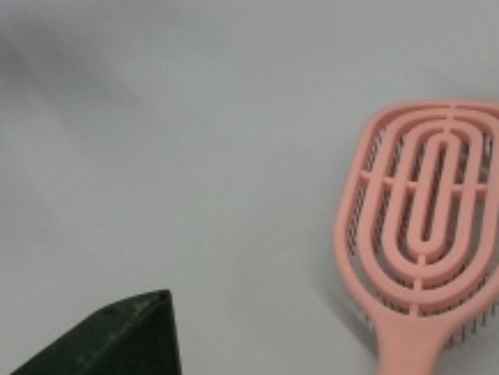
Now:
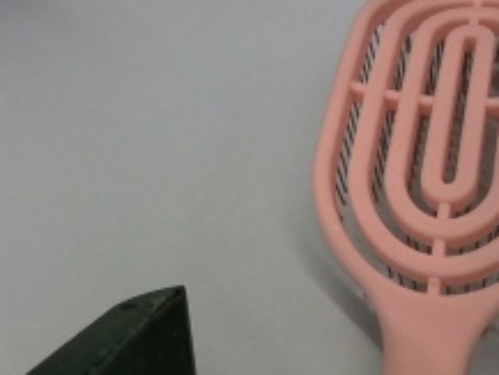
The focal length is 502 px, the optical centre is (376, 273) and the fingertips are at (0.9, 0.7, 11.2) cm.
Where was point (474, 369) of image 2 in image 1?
[442, 373]
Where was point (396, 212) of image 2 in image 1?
[389, 260]
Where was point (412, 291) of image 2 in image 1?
[399, 313]
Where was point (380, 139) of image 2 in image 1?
[379, 209]
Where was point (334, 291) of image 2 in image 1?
[345, 317]
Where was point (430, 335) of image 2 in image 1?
[410, 346]
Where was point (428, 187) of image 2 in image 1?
[411, 244]
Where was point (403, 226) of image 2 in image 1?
[394, 270]
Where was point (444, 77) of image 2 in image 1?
[425, 169]
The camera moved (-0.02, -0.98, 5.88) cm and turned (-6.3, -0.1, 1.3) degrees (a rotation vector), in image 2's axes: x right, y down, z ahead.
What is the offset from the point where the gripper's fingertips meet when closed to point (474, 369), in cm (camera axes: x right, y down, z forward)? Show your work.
Match in image 1: (442, 373)
Lens distortion: small
Corrected for the turn = (442, 373) rotated by (6.3, 0.1, -1.3) degrees = (443, 315)
Disparity in y = 315 - 369 = -54 px
Pixels from centre = 315 - 273 = 42 px
Depth = (focal length * move down - pixels from centre * move ahead) / disparity = (502 * (-0.98) - 42 * 5.88) / (-54) = (-491.96 - 246.96) / (-54) = -738.92 / (-54) = 13.7 cm
Right of the camera = (x - centre x) * depth / focal length = (474 - 376) * 13.7 / 502 = 2.7 cm
Down from the camera = (y - centre y) * depth / focal length = (369 - 273) * 13.7 / 502 = 2.6 cm
From the fingertips = (right, down, depth) - fingertips = (2.7, 2.6, 13.7) - (0.9, 0.7, 11.2) = (1.8, 1.9, 2.5) cm
Is that point where the fingertips would close? no
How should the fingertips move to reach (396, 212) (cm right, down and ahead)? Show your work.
Match in image 1: (389, 260)
Lens distortion: small
Corrected for the turn = (389, 260) rotated by (6.3, 0.1, -1.3) degrees = (389, 204)
Disparity in y = 204 - 212 = -8 px, too small to triangulate
Depth by eye ≈ 11.5 cm
Right of the camera = (x - centre x) * depth / focal length = (396 - 376) * 11.5 / 502 = 0.5 cm
Down from the camera = (y - centre y) * depth / focal length = (212 - 273) * 11.5 / 502 = -1.4 cm
From the fingertips = (right, down, depth) - fingertips = (0.5, -1.4, 11.5) - (0.9, 0.7, 11.2) = (-0.4, -2.1, 0.3) cm
Is that point where the fingertips would close? no
